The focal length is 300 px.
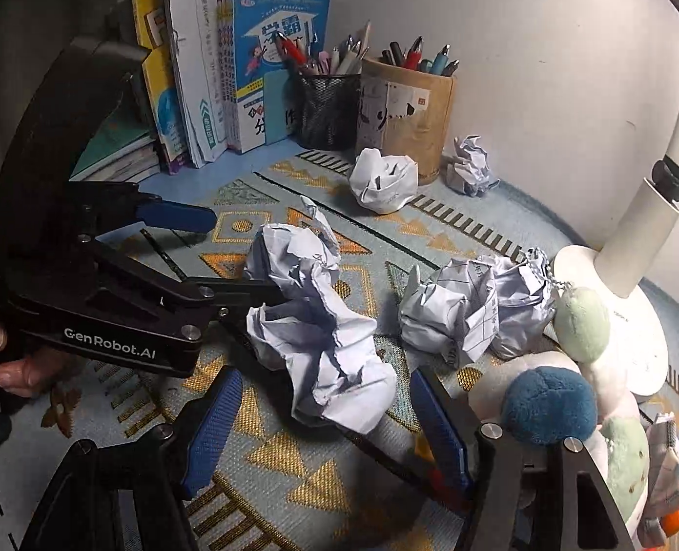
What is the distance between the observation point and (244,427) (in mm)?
127

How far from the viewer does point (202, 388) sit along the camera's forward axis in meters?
0.139

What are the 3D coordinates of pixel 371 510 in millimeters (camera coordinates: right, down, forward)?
(16, 103, 103)

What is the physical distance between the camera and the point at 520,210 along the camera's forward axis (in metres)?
0.282

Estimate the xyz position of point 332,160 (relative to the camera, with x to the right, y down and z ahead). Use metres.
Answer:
(-0.007, -0.134, 0.331)

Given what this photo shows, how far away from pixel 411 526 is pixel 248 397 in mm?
103

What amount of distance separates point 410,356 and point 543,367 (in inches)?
3.13

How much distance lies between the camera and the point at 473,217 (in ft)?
0.867

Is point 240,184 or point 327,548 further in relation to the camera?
point 240,184

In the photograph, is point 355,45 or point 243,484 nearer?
point 243,484

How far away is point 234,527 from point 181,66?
37.9cm

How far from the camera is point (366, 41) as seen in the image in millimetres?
285

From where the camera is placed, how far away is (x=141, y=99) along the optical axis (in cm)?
27.7

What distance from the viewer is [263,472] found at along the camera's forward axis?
0.369 feet

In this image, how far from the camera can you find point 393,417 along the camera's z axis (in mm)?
136

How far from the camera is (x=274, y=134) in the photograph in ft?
1.185

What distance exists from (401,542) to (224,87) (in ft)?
1.388

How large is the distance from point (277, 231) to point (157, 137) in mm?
256

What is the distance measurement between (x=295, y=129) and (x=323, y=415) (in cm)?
38.3

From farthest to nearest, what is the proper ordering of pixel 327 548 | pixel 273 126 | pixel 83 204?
pixel 273 126
pixel 83 204
pixel 327 548

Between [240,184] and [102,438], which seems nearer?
[102,438]

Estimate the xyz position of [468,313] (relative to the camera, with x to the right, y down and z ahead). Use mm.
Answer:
(65, 19, 142)

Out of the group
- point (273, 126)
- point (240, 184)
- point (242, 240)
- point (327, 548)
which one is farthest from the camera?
point (273, 126)
